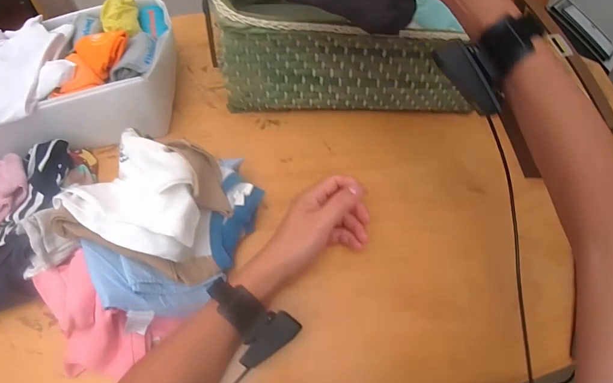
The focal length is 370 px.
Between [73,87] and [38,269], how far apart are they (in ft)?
0.73

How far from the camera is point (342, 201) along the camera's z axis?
0.37 metres

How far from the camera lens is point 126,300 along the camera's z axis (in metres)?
0.31

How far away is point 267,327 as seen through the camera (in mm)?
355

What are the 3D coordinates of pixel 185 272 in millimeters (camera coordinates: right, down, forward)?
(-124, 83, 361)

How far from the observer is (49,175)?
1.220ft

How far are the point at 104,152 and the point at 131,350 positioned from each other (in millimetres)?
281

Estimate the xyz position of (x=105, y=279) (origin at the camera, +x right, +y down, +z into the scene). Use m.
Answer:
(-0.196, 0.083, 0.317)

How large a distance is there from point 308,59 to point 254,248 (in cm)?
23.9

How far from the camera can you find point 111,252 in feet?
1.12

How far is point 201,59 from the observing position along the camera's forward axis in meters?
0.57

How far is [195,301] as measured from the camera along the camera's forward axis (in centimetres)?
36.8

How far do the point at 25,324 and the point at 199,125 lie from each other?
36.9 centimetres

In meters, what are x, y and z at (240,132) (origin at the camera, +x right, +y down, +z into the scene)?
(-0.090, -0.083, 0.510)

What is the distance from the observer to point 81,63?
38.7cm

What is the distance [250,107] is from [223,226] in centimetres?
19.4

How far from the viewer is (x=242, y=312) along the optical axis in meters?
0.34

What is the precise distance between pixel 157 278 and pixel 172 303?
32mm
